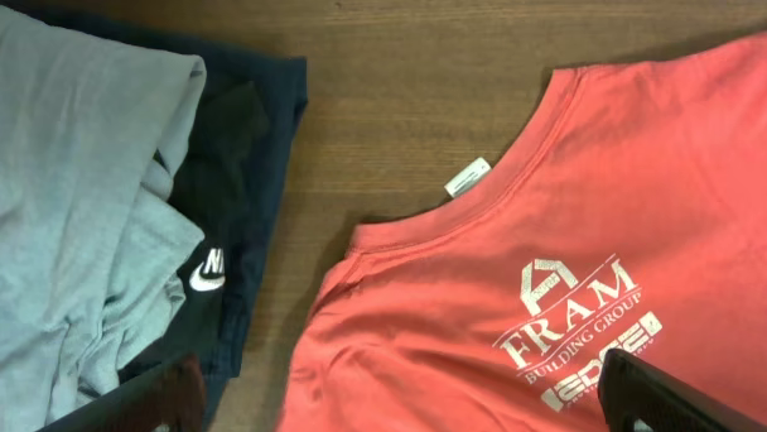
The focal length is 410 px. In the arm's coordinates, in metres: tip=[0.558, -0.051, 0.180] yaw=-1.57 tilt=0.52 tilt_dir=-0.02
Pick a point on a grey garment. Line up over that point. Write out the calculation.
Grey garment: pixel (99, 95)
Where the gripper would land: (399, 294)
Gap right in the picture ≈ -0.146 m
Gap up in the picture ≈ 0.103 m
Picture right, in the arm's axes = (cos(yaw), sin(yaw)) = (cos(-1.57), sin(-1.57)) = (0.001, -1.000)
Picture up, in the arm's axes = (-sin(yaw), cos(yaw)) = (1.000, 0.001)
Move = gap right × picture right + gap up × picture up = -0.146 × (0.001, -1.000) + 0.103 × (1.000, 0.001) = (0.103, 0.146) m
Goal = tip + move = (0.558, -0.051) + (0.103, 0.146) = (0.661, 0.095) m
Distance to move = √(0.103² + 0.146²) = 0.179 m
Lined up already (within 0.02 m)? 0.179 ≥ 0.02, so no
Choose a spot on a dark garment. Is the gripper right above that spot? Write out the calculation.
Dark garment: pixel (240, 67)
Where the gripper would land: (399, 294)
Gap right in the picture ≈ -0.095 m
Gap up in the picture ≈ 0.136 m
Picture right, in the arm's axes = (cos(yaw), sin(yaw)) = (cos(-1.57), sin(-1.57)) = (0.001, -1.000)
Picture up, in the arm's axes = (-sin(yaw), cos(yaw)) = (1.000, 0.001)
Move = gap right × picture right + gap up × picture up = -0.095 × (0.001, -1.000) + 0.136 × (1.000, 0.001) = (0.136, 0.095) m
Goal = tip + move = (0.558, -0.051) + (0.136, 0.095) = (0.694, 0.044) m
Distance to move = √(0.136² + 0.095²) = 0.166 m
Lined up (within 0.02 m)? 0.166 ≥ 0.02, so no
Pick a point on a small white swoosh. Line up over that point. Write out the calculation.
Small white swoosh: pixel (203, 284)
Where the gripper would land: (399, 294)
Gap right in the picture ≈ -0.113 m
Gap up in the picture ≈ 0.008 m
Picture right, in the arm's axes = (cos(yaw), sin(yaw)) = (cos(-1.57), sin(-1.57)) = (0.001, -1.000)
Picture up, in the arm's axes = (-sin(yaw), cos(yaw)) = (1.000, 0.001)
Move = gap right × picture right + gap up × picture up = -0.113 × (0.001, -1.000) + 0.008 × (1.000, 0.001) = (0.008, 0.113) m
Goal = tip + move = (0.558, -0.051) + (0.008, 0.113) = (0.566, 0.062) m
Distance to move = √(0.008² + 0.113²) = 0.113 m
Lined up already (within 0.02 m)? 0.113 ≥ 0.02, so no
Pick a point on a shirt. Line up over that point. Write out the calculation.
Shirt: pixel (621, 244)
Where the gripper would land: (399, 294)
Gap right in the picture ≈ 0.152 m
Gap up in the picture ≈ 0.034 m
Picture right, in the arm's axes = (cos(yaw), sin(yaw)) = (cos(-1.57), sin(-1.57)) = (0.001, -1.000)
Picture up, in the arm's axes = (-sin(yaw), cos(yaw)) = (1.000, 0.001)
Move = gap right × picture right + gap up × picture up = 0.152 × (0.001, -1.000) + 0.034 × (1.000, 0.001) = (0.034, -0.152) m
Goal = tip + move = (0.558, -0.051) + (0.034, -0.152) = (0.592, -0.203) m
Distance to move = √(0.034² + (-0.152)²) = 0.156 m
Lined up already (within 0.02 m)? 0.156 ≥ 0.02, so no
